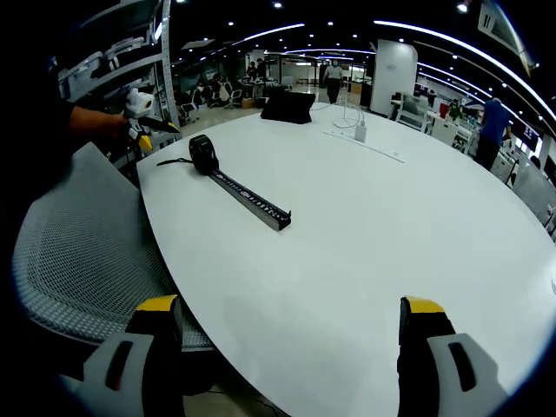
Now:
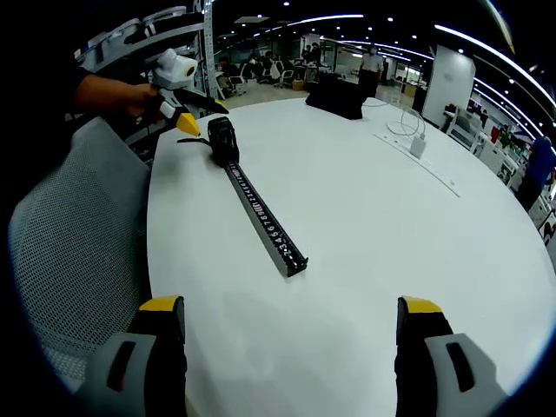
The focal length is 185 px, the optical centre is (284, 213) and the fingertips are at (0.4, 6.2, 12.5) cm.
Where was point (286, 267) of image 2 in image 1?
[277, 222]
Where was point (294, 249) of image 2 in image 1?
[278, 211]
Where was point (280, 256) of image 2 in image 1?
[271, 218]
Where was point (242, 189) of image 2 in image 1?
[229, 186]
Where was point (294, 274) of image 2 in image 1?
[284, 227]
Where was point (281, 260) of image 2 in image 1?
[272, 220]
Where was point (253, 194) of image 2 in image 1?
[238, 186]
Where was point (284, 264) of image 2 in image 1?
[275, 222]
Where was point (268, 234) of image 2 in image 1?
[258, 207]
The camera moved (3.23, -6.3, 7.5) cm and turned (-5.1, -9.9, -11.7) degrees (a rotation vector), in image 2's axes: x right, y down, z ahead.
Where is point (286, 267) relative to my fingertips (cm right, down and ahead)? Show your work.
Match in image 1: (277, 222)
Lens distortion: small
Without the rotation = (277, 222) rotated by (5.1, 9.9, 11.7) degrees = (309, 207)
Disparity in y = 207 - 267 = -60 px
Pixels from centre = 207 - 213 = -6 px
Depth = (focal length * move down - pixels from centre * move ahead) / disparity = (185 * (-6.3) - (-6) * 7.5) / (-60) = (-1165.5 - (-45)) / (-60) = -1120.5 / (-60) = 18.7 cm
Right of the camera = (x - centre x) * depth / focal length = (286 - 284) * 18.7 / 185 = 0.2 cm
Down from the camera = (y - centre y) * depth / focal length = (267 - 213) * 18.7 / 185 = 5.5 cm
From the fingertips = (right, down, depth) - fingertips = (0.2, 5.5, 18.7) - (0.4, 6.2, 12.5) = (-0.2, -0.7, 6.2) cm
Would closing now pinch that exact spot? no
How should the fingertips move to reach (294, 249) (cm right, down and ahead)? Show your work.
Match in image 1: (278, 211)
Lens distortion: small
Without the rotation = (278, 211) rotated by (5.1, 9.9, 11.7) degrees = (312, 197)
Disparity in y = 197 - 249 = -52 px
Pixels from centre = 197 - 213 = -16 px
Depth = (focal length * move down - pixels from centre * move ahead) / disparity = (185 * (-6.3) - (-16) * 7.5) / (-52) = (-1165.5 - (-120)) / (-52) = -1045.5 / (-52) = 20.1 cm
Right of the camera = (x - centre x) * depth / focal length = (294 - 284) * 20.1 / 185 = 1.1 cm
Down from the camera = (y - centre y) * depth / focal length = (249 - 213) * 20.1 / 185 = 3.9 cm
From the fingertips = (right, down, depth) - fingertips = (1.1, 3.9, 20.1) - (0.4, 6.2, 12.5) = (0.7, -2.3, 7.6) cm
Would closing now pinch that exact spot? no
